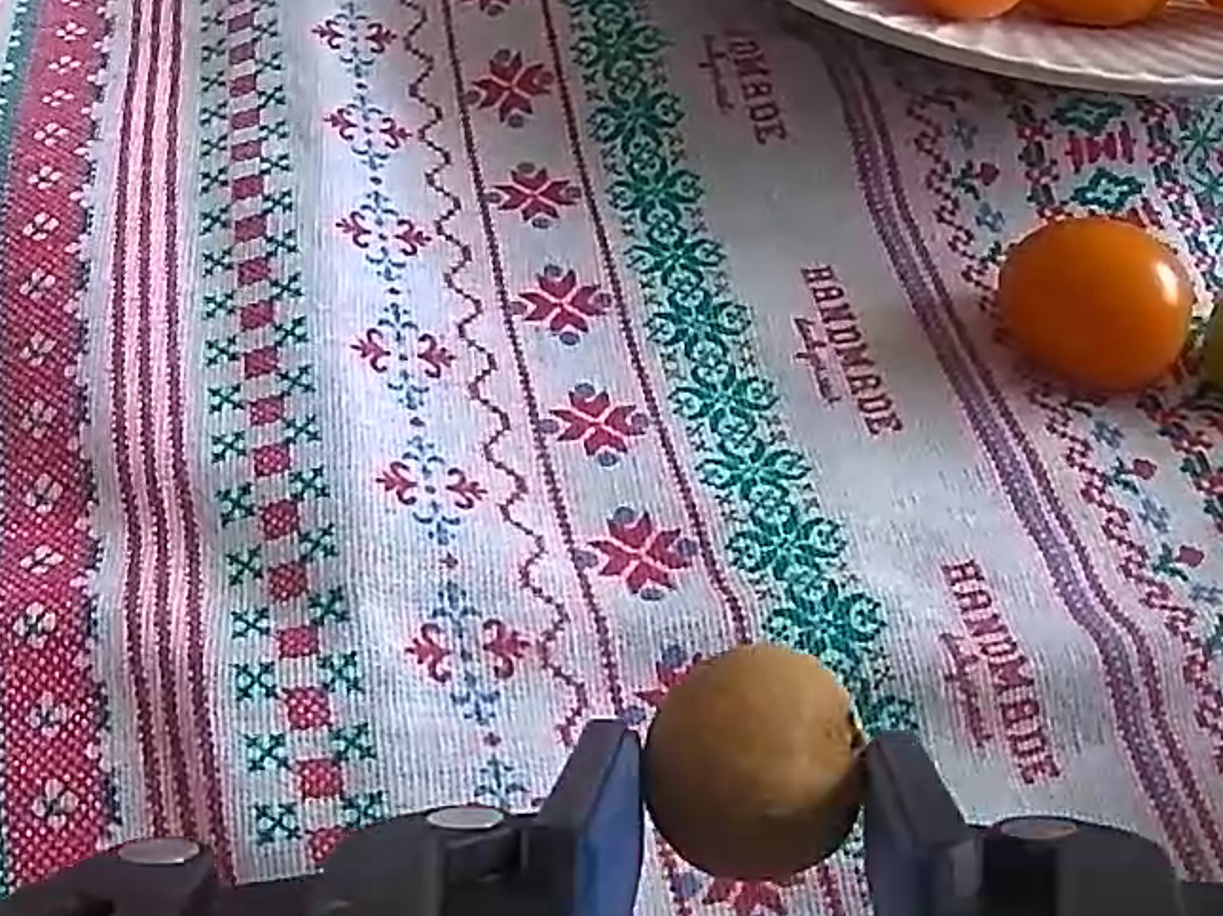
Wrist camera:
[request] Pulled directly away from the camera, would the orange tomato located at (1100, 296) lead the way ahead of the brown round fruit located at (753, 784)?
[reply] yes
[request] For someone standing behind the camera and looking the same way, is the orange tomato located at (1100, 296) to their left or right?
[reply] right
[request] If the orange tomato located at (1100, 296) and the brown round fruit located at (753, 784) swapped places, would the orange tomato located at (1100, 296) look bigger to the camera afterward?
[reply] yes
[request] Suppose the orange tomato located at (1100, 296) and the brown round fruit located at (753, 784) swapped positions. From the camera's view, which side of the brown round fruit located at (753, 784) would the orange tomato located at (1100, 296) sit on, right or left?
[reply] left
[request] If you spun the picture half a turn, which of the brown round fruit located at (753, 784) or the orange tomato located at (1100, 296) would sit lower in the frame?
[reply] the orange tomato
